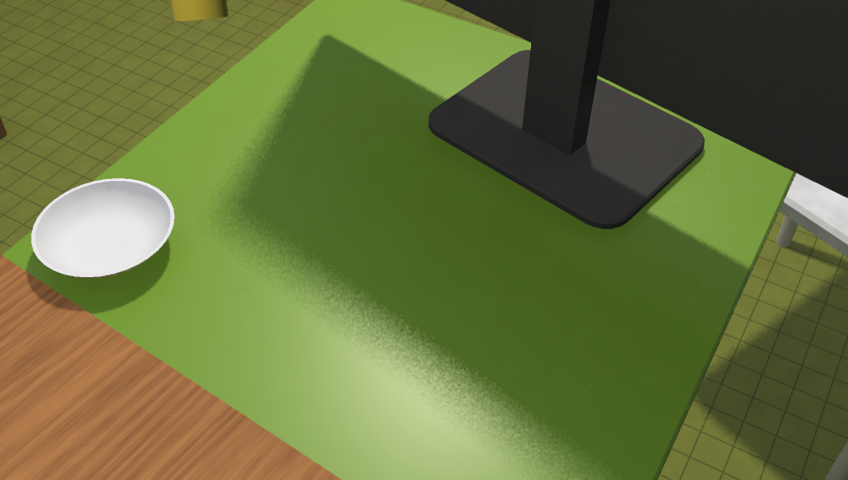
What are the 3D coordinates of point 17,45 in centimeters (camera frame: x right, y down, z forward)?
(-99.1, -47.4, 229.1)

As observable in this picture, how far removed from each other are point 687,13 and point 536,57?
0.467 ft

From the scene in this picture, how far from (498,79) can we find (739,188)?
25.3 centimetres

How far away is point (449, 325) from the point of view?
0.72 metres

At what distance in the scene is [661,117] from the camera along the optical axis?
0.89 meters

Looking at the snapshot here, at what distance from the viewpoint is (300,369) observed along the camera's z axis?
2.281 feet

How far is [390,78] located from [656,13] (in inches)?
11.87

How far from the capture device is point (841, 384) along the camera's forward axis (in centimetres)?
161.6

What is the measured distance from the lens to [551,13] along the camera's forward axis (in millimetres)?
773

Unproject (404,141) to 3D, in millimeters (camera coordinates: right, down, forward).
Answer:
(-18, -92, 877)

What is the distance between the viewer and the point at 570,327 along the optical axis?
0.72 meters

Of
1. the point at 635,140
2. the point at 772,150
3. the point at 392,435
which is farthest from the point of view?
the point at 635,140

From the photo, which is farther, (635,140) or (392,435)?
(635,140)

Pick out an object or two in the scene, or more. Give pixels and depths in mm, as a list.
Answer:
- bowl (103,228): 789 mm

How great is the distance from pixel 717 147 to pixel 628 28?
179 mm

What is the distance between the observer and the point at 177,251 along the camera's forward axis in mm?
777

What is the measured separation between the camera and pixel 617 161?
84.5 cm

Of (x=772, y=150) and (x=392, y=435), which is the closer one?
(x=392, y=435)
